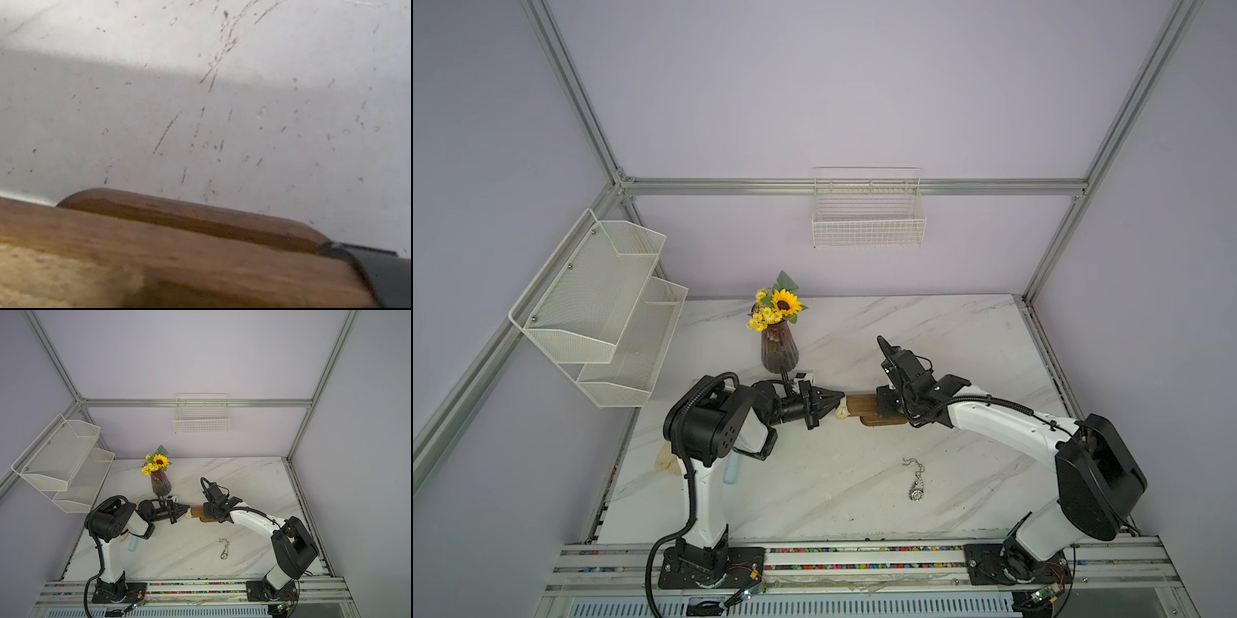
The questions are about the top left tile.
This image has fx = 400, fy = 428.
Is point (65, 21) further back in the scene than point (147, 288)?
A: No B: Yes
B

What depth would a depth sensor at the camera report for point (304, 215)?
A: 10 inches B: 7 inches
B

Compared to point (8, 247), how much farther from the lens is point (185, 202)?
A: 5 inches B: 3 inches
B

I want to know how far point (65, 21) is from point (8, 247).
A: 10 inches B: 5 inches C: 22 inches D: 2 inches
B

